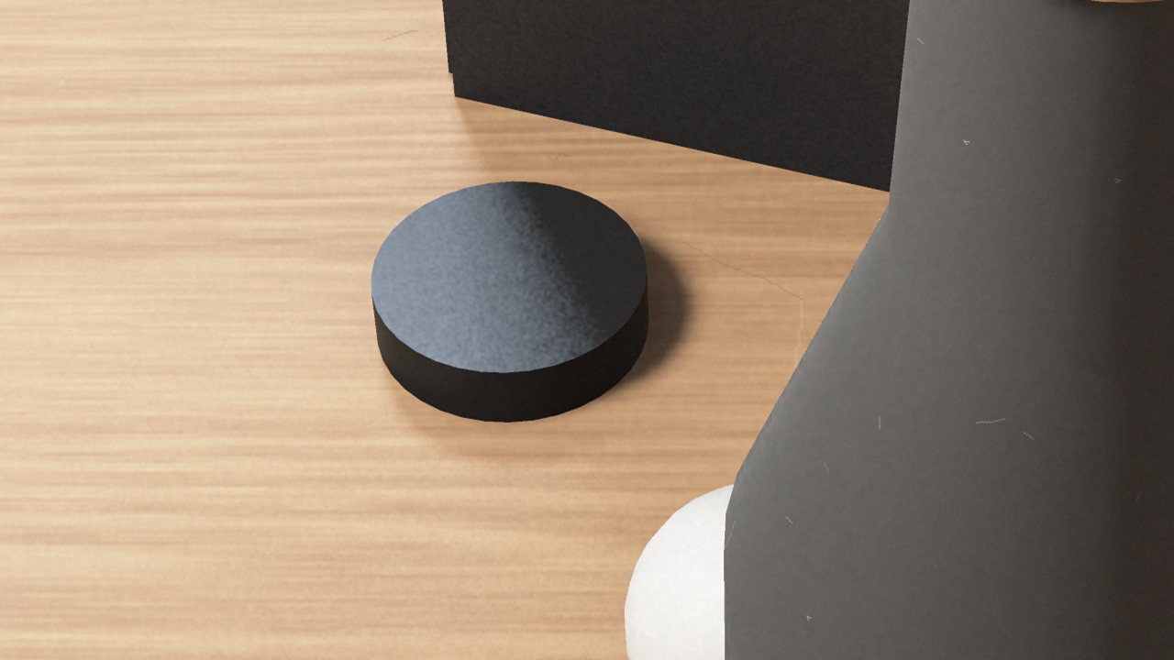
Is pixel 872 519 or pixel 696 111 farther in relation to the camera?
pixel 696 111

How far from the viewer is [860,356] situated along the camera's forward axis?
26.5 cm

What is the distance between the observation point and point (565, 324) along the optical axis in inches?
19.39

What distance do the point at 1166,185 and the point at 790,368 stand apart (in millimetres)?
262

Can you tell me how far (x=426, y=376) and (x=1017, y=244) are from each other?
25.5cm

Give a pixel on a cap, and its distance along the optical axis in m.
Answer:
(510, 301), 0.497 m

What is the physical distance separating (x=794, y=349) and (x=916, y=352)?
0.805 feet

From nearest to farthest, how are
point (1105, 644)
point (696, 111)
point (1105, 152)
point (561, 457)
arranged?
1. point (1105, 152)
2. point (1105, 644)
3. point (561, 457)
4. point (696, 111)

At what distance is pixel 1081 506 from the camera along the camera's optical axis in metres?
0.26

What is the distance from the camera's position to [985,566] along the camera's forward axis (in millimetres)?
260

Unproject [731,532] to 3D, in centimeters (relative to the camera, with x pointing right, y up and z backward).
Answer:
(1.3, -1.9, -28.9)

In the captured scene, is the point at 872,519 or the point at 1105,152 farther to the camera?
the point at 872,519

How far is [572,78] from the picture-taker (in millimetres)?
537

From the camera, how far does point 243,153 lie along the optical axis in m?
0.54

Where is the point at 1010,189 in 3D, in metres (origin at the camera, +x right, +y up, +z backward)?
(0.033, 0.011, -0.241)

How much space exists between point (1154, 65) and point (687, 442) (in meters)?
0.26

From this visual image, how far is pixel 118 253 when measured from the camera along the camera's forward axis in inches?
20.68

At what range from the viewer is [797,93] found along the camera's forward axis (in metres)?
0.52
